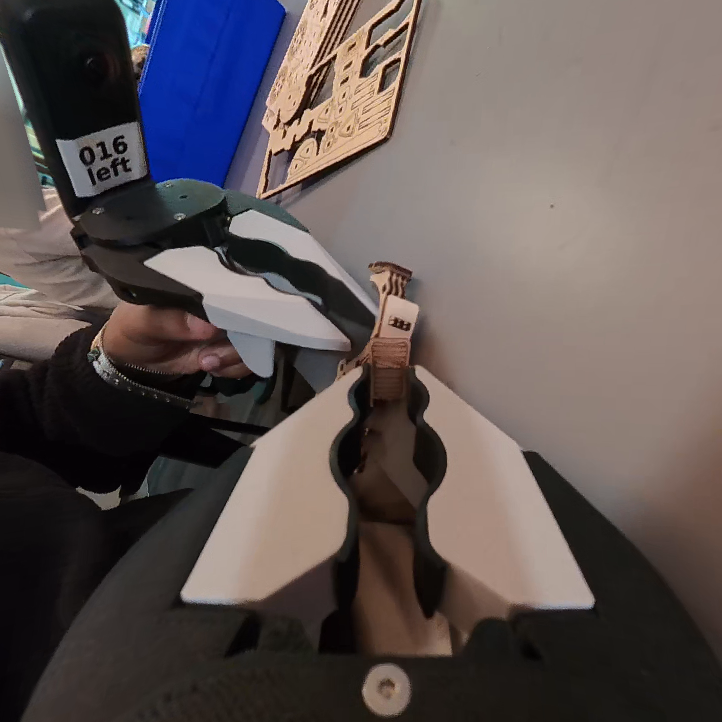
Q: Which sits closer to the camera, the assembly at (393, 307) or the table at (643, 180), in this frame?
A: the table
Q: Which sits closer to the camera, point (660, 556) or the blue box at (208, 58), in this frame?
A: point (660, 556)
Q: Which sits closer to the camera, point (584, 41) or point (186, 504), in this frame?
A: point (186, 504)
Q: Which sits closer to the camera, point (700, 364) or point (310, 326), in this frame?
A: point (700, 364)
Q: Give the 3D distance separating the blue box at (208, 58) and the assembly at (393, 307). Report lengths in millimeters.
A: ~466 mm
